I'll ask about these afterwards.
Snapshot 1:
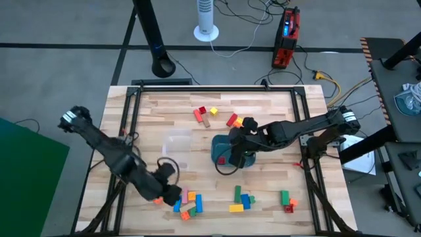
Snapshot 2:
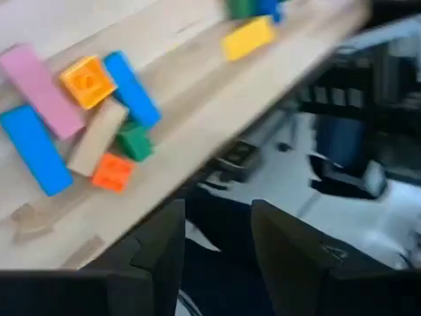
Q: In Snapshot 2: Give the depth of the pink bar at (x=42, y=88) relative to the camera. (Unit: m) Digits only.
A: 0.21
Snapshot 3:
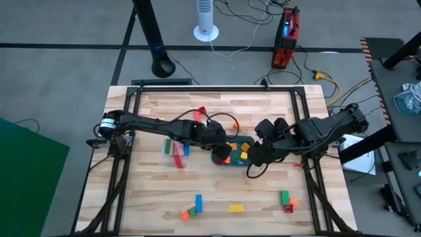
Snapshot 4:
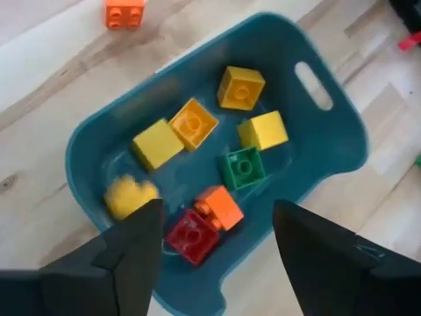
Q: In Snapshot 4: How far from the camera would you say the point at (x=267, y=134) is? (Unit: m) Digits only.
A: 0.26
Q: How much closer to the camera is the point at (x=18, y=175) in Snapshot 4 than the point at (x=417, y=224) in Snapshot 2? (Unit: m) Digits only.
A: 2.76
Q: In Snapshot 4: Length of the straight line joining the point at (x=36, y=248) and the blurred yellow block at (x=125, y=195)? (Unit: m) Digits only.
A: 0.09
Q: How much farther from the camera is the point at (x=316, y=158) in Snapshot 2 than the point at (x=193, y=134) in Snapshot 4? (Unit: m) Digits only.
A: 1.29
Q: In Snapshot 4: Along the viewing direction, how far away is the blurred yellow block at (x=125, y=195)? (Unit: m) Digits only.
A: 0.20
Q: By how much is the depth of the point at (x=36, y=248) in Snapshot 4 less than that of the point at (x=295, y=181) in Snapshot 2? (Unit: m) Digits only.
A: 1.97
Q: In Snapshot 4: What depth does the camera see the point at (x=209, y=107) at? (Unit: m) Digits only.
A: 0.27
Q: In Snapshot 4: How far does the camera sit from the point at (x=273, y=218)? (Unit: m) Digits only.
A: 0.11
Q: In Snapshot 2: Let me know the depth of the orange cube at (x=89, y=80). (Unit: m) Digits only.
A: 0.23
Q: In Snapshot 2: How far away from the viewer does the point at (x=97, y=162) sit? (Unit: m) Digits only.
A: 0.25
